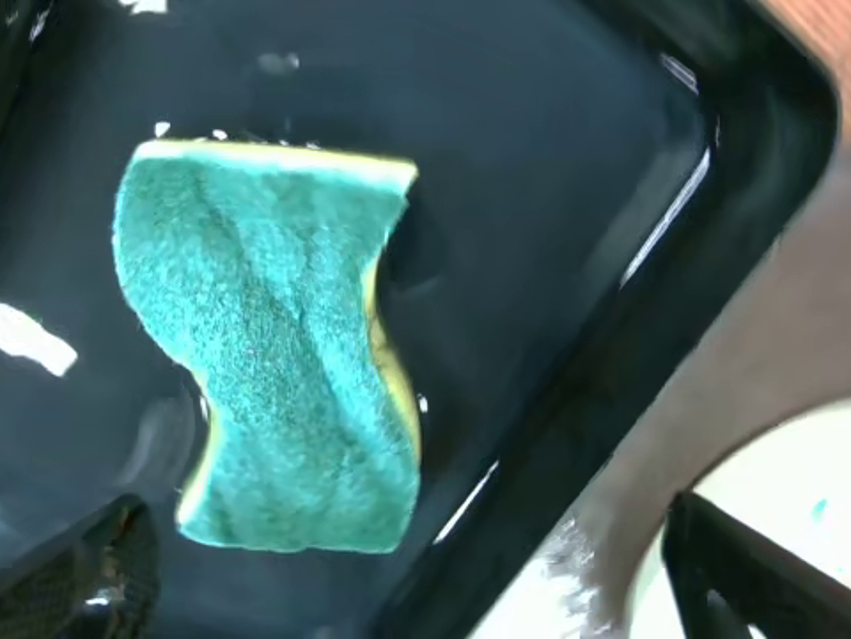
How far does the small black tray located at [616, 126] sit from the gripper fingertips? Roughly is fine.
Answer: 13 cm
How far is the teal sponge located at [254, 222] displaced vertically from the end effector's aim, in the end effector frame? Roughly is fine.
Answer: 3 cm up
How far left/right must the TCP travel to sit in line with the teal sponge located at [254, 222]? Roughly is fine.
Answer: 4 cm to the left
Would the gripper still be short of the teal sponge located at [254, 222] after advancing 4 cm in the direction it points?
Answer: Yes
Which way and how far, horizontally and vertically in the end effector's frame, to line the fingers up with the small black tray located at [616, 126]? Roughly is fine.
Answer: 6 cm to the right, then 5 cm up
